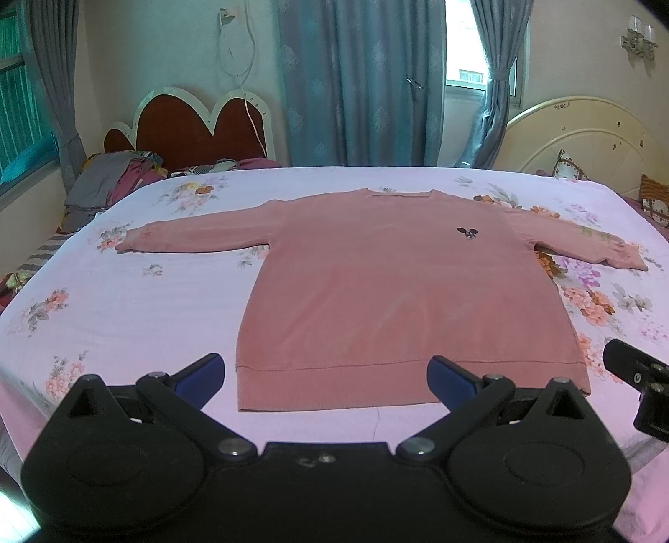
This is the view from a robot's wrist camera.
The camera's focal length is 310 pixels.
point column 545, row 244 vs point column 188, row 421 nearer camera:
point column 188, row 421
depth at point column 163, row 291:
49 cm
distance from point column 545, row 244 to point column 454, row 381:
58 cm
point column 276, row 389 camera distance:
34 cm
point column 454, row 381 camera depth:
11 cm
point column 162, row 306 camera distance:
46 cm
